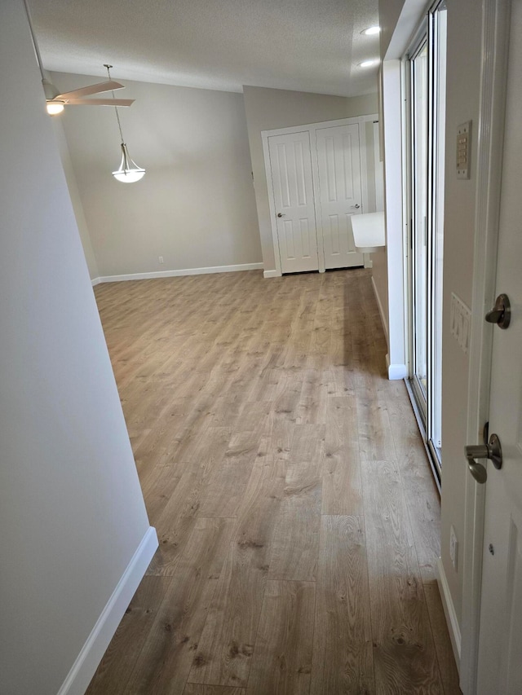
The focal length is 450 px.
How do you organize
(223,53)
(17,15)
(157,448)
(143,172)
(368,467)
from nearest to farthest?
(17,15), (368,467), (157,448), (223,53), (143,172)

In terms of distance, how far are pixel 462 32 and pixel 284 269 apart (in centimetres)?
617

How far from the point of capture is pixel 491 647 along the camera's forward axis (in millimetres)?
1004

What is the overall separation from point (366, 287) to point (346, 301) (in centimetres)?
67

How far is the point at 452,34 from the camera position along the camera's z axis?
1126mm

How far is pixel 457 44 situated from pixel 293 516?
73.3 inches

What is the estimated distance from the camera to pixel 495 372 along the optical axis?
2.86ft

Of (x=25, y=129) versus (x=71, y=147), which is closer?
(x=25, y=129)

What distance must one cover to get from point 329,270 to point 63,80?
5160 mm

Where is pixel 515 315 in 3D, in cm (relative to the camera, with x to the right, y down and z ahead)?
(43, -5, 75)

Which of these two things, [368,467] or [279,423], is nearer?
[368,467]

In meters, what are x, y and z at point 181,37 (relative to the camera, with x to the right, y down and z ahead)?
(-0.64, -2.49, 3.60)

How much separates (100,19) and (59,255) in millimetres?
2956

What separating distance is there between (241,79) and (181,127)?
6.49 ft

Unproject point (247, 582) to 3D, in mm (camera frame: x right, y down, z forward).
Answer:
(-53, 933, 1784)

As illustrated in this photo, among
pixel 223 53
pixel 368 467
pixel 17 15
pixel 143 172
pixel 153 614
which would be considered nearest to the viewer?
pixel 17 15

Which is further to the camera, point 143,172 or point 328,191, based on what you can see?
point 328,191

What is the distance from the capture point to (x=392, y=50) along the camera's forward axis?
240 centimetres

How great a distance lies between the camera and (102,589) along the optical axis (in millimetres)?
1608

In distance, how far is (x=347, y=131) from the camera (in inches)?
250

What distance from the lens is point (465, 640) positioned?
46.2 inches

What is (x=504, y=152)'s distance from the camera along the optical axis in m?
0.76

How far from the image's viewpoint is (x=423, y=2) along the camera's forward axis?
1715 mm
